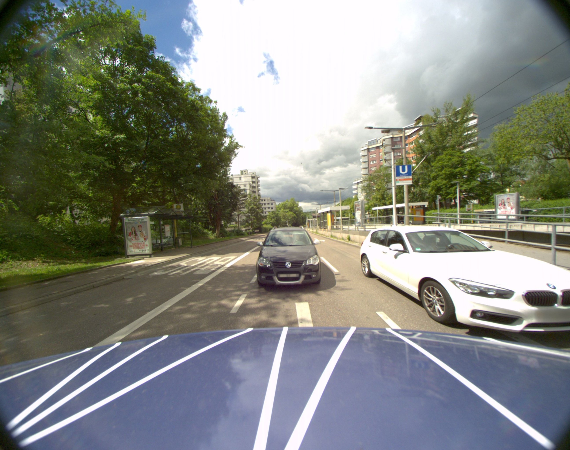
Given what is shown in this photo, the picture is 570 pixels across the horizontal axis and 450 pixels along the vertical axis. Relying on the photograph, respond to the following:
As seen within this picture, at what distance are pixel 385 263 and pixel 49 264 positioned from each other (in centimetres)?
1503

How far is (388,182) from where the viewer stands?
62381 mm

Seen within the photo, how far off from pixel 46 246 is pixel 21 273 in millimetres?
3769

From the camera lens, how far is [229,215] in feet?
103

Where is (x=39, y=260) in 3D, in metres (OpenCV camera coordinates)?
(-11.99, 1.63, 9.75)

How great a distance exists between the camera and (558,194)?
3094 centimetres

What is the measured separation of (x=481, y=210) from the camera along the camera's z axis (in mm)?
24865

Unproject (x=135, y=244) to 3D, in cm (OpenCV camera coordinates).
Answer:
(-800, 92, 1061)

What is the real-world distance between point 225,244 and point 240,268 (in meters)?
11.3

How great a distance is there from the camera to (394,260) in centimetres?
413

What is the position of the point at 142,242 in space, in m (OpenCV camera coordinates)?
(-7.61, 0.82, 10.61)

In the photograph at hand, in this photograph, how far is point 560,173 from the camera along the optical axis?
27134mm

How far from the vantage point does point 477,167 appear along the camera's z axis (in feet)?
126

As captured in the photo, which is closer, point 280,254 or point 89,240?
point 280,254

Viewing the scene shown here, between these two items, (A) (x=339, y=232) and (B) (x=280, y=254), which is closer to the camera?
(B) (x=280, y=254)

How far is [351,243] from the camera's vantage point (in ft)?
49.6

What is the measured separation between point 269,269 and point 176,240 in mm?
13596

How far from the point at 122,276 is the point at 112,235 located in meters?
10.4

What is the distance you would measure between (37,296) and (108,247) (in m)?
9.84

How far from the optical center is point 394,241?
186 inches

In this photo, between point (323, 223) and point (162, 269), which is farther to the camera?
point (323, 223)

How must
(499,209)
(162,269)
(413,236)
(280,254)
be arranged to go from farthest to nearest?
(499,209) → (162,269) → (280,254) → (413,236)

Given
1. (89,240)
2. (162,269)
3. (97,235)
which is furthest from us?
(97,235)
